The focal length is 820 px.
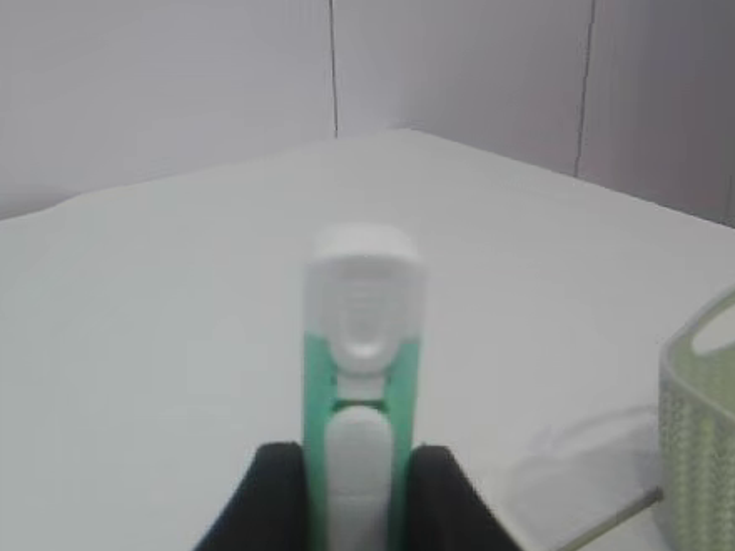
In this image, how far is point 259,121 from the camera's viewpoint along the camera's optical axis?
0.856 m

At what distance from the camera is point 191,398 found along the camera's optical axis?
1.505 feet

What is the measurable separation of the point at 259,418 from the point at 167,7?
18.69 inches

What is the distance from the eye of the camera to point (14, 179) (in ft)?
2.429

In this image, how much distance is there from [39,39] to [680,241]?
55.6 centimetres

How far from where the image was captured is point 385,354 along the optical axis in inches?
4.00

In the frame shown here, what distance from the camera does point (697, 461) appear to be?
30.0 cm

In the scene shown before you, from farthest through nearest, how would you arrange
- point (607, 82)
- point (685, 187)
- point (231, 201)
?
point (685, 187), point (607, 82), point (231, 201)

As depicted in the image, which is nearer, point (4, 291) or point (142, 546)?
point (142, 546)

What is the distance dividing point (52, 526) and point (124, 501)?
33mm

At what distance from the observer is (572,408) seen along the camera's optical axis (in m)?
0.442

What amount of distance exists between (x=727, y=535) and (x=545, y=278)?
0.304m

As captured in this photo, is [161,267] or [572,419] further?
[161,267]

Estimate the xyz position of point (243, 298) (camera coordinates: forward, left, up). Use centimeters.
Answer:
(57.0, 8.7, -1.6)

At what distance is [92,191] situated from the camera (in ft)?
2.575

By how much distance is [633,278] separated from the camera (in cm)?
58.4

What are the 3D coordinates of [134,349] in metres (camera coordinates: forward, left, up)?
(0.510, 0.146, -0.047)

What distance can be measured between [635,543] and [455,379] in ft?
0.476

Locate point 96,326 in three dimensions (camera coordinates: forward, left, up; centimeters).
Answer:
(53.8, 17.9, -3.4)

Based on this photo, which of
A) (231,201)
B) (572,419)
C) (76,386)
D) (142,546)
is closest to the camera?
(142,546)

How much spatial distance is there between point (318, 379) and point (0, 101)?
702mm

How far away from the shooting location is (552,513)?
1.211ft
